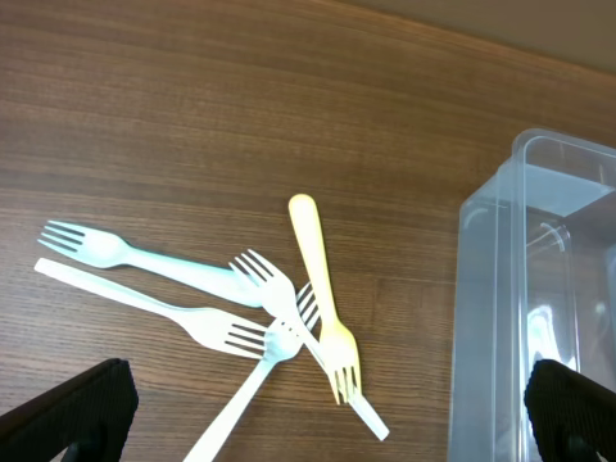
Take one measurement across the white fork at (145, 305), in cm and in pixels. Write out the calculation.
True size ≈ 16.3 cm
Edges: (35, 269), (262, 344)
Apparent size = √((262 − 35)² + (344 − 269)²) = 239 px
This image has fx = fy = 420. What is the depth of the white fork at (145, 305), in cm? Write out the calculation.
Distance = focal length × true size ÷ apparent size = 420 × 16.3 ÷ 239 = 28.6 cm
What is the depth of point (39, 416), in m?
0.07
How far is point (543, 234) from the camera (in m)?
0.38
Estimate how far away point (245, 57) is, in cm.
37.7
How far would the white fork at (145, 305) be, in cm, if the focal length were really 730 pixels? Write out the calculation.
Distance = focal length × true size ÷ apparent size = 730 × 16.3 ÷ 239 = 49.8 cm
